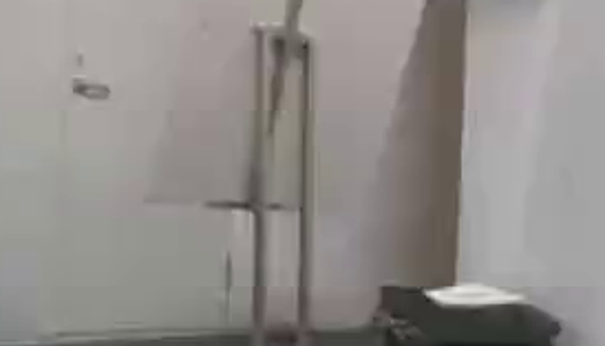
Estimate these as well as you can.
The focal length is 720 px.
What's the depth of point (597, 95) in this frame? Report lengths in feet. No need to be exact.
6
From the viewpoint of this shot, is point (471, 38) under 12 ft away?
Yes.
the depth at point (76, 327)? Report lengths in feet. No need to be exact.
11
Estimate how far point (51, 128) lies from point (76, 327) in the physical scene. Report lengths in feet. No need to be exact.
3
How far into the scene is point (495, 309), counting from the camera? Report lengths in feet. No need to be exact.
6
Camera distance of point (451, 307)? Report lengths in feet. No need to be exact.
6
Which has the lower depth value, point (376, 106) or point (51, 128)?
point (376, 106)
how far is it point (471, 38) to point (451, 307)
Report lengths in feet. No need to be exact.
3
